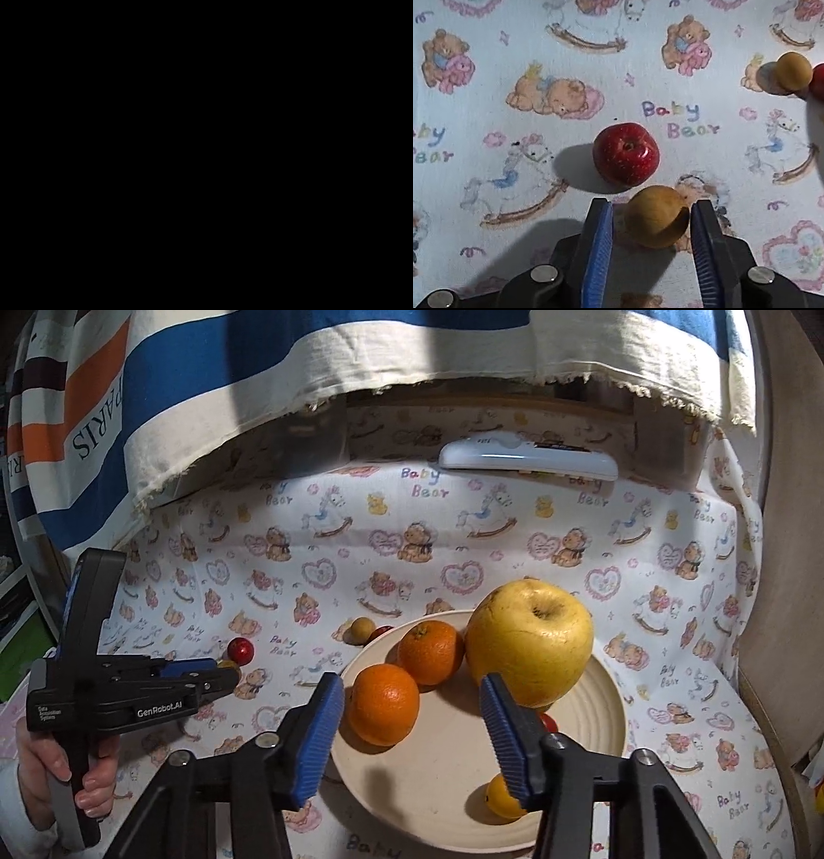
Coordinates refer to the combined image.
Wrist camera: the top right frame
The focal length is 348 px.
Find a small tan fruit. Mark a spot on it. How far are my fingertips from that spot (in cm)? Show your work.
Where the fingertips would meet: pixel (646, 210), depth ≈ 13.1 cm
Small tan fruit: pixel (656, 217), depth ≈ 11.6 cm
Ahead = object depth - fingertip depth = 11.6 - 13.1 = -1.5 cm
Right of the fingertips ≈ 0.3 cm
Down from the fingertips ≈ -0.1 cm
Straight-line distance = √(ahead² + right² + down²) = √((-1.5)² + 0.3² + (-0.1)²) = 1.5 cm
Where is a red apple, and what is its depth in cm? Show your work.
Position in the image: (627, 153)
Edge pixels: (600, 175), (649, 134)
Span in pixels = √((649 - 600)² + (175 - 134)²) = 64 px
Actual span ≈ 2.6 cm
Depth = focal length × actual span / span in pixels = 348 × 2.6 / 64 = 14.1 cm
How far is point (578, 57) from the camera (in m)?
0.178
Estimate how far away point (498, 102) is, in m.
0.165
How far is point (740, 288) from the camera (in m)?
0.074
